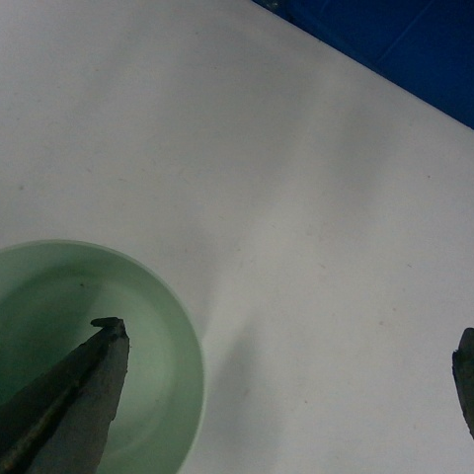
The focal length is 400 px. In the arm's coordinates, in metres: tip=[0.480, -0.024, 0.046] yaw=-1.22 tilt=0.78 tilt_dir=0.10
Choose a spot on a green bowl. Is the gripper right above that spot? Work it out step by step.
Green bowl: pixel (34, 297)
Going straight down, the gripper lands at: (228, 335)
Error right in the picture ≈ -0.092 m
Error up in the picture ≈ 0.016 m
Picture right, in the arm's axes = (cos(yaw), sin(yaw)) = (cos(-1.22), sin(-1.22)) = (0.344, -0.939)
Picture up, in the arm's axes = (-sin(yaw), cos(yaw)) = (0.939, 0.344)
Move = error right × picture right + error up × picture up = -0.092 × (0.344, -0.939) + 0.016 × (0.939, 0.344) = (-0.017, 0.092) m
New position = tip + move = (0.480, -0.024) + (-0.017, 0.092) = (0.463, 0.068) m
Distance to move = √((-0.017)² + 0.092²) = 0.094 m
Lined up (within 0.02 m)? 0.094 ≥ 0.02, so no
